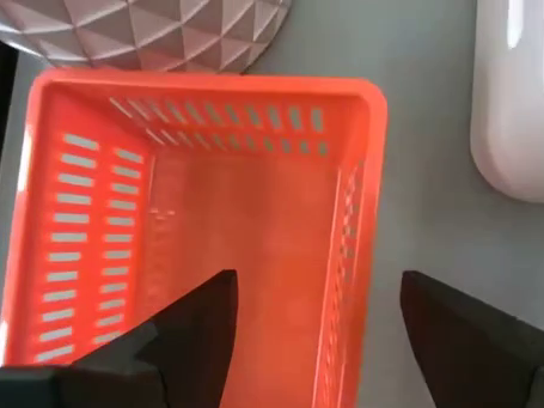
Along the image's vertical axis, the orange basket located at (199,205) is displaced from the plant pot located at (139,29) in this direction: down.
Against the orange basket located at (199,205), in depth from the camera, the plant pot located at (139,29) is closer.
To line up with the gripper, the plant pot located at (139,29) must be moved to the right in this image.
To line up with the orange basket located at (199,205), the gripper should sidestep left.
